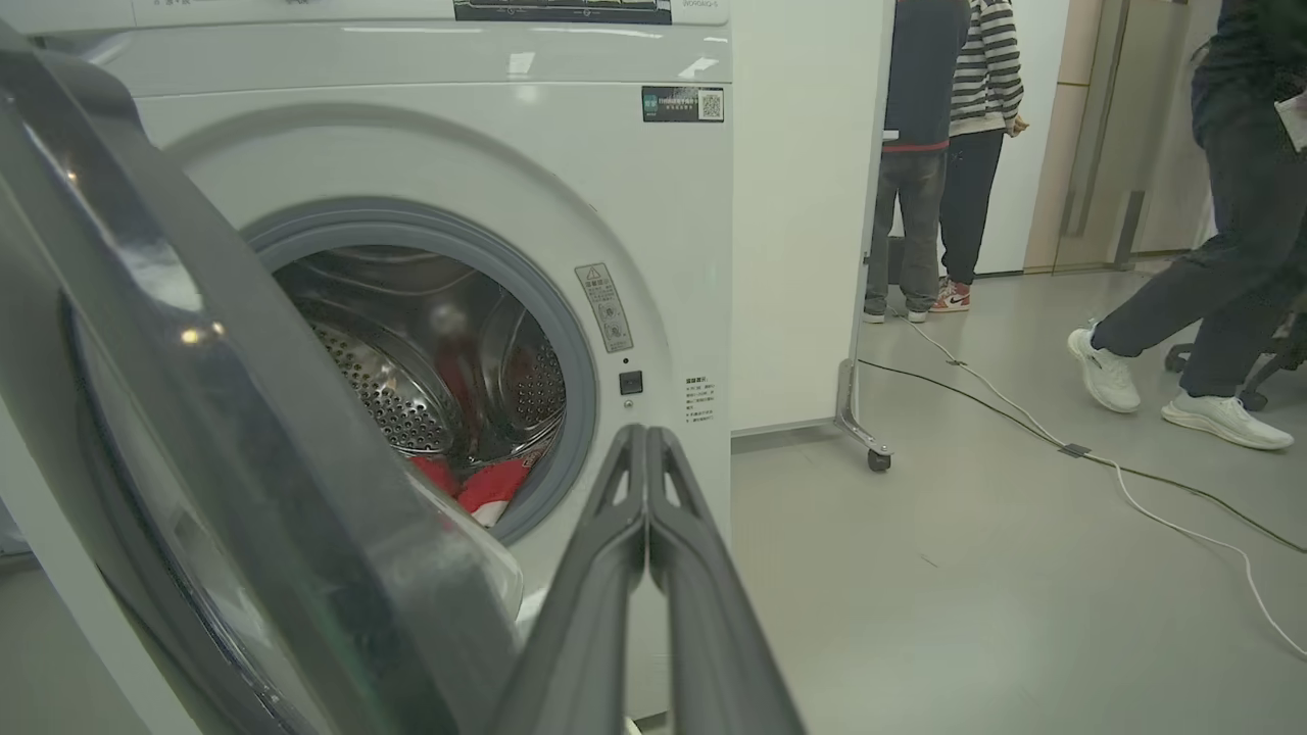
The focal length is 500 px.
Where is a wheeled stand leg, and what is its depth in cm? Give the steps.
Location: (845, 414)
Edges: (839, 378), (878, 471)
Span in pixels = √((878 − 839)² + (471 − 378)²) = 101 px
Actual span ≈ 24.7 cm
Depth = focal length × actual span / span in pixels = 500 × 24.7 / 101 = 122.3 cm
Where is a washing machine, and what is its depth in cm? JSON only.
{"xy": [455, 154], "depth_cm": 35.3}
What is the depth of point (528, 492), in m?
0.47
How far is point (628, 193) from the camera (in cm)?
37.9
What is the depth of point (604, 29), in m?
0.34
